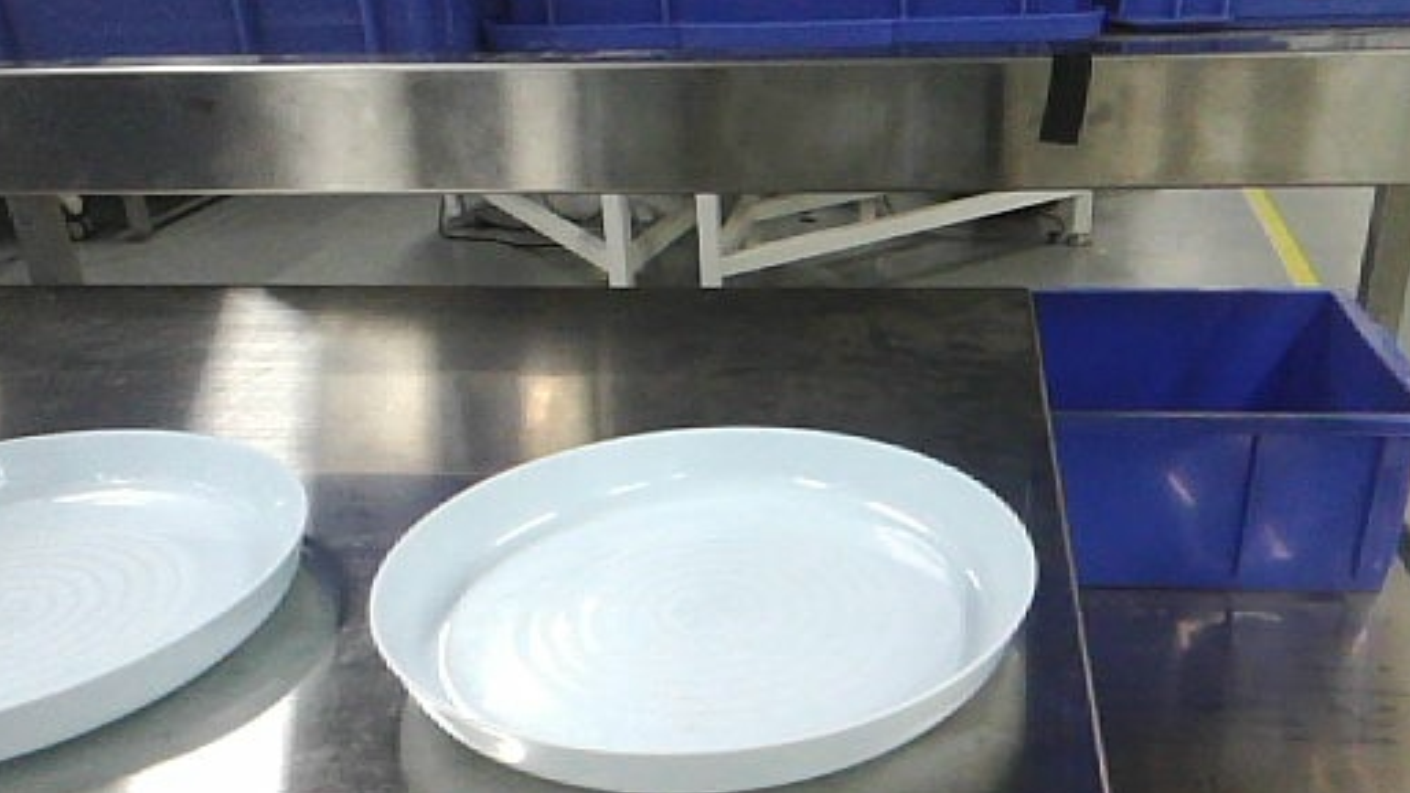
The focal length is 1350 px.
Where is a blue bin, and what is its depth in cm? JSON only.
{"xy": [1238, 432], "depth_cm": 111.0}
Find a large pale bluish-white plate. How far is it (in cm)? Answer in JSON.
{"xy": [689, 610], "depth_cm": 40.1}
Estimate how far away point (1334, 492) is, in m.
1.136
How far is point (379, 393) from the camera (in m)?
0.570
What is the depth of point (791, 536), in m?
0.438
